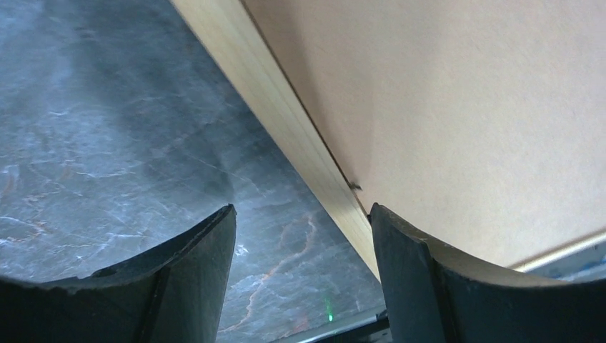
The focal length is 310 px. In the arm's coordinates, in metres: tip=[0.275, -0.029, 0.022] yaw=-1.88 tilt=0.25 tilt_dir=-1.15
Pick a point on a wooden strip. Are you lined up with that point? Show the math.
Wooden strip: at (217, 18)
Where the gripper would land: (298, 187)
Gap right in the picture ≈ -0.024 m
Gap up in the picture ≈ 0.088 m
Picture right, in the arm's axes = (cos(yaw), sin(yaw)) = (cos(-1.88), sin(-1.88)) = (-0.304, -0.953)
Picture up, in the arm's axes = (-sin(yaw), cos(yaw)) = (0.953, -0.304)
Move = gap right * picture right + gap up * picture up = -0.024 * (-0.304, -0.953) + 0.088 * (0.953, -0.304) = (0.091, -0.004) m
New position = tip + move = (0.275, -0.029) + (0.091, -0.004) = (0.366, -0.033) m
Length of the move = sqrt(0.091^2 + (-0.004)^2) = 0.091 m
Lined up (within 0.02 m)? 0.091 >= 0.02, so no
